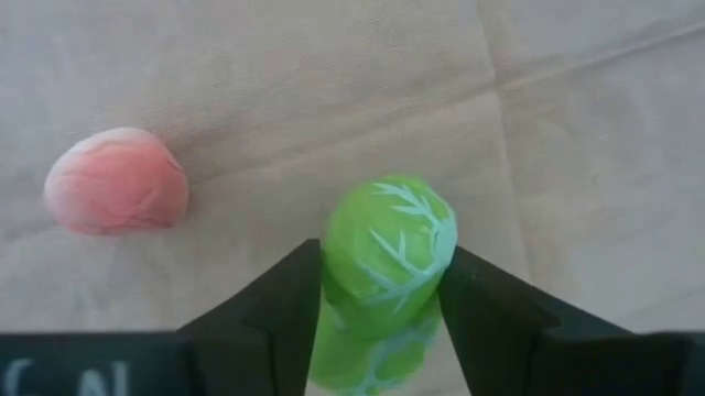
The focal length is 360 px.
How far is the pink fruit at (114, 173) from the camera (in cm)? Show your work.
Actual size: about 2.7 cm
Edges: (109, 130), (121, 233)
Size in pixels = sqrt((121 - 109)^2 + (233 - 130)^2) = 104 px
Depth = focal length * actual size / size in pixels = 360 * 2.7 / 104 = 9.3 cm
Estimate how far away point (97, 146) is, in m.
0.089
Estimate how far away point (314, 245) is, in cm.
9.4
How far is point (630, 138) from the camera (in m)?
0.133
